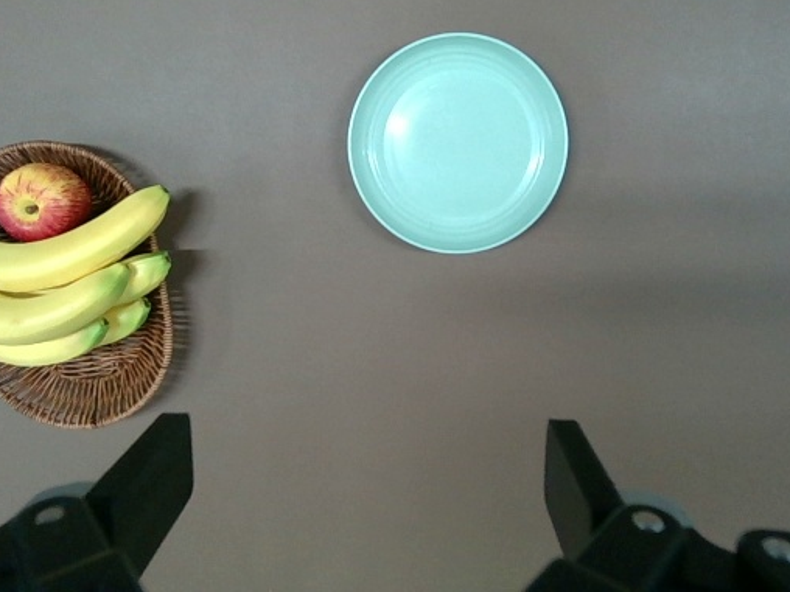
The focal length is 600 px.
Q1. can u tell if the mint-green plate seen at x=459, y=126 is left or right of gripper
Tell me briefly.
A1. In this image, the mint-green plate seen at x=459, y=126 sits on the gripper's right.

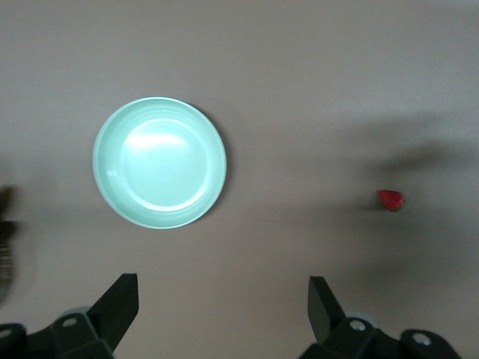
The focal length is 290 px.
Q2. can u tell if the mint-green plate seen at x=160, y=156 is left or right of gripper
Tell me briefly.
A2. In this image, the mint-green plate seen at x=160, y=156 sits on the gripper's left.

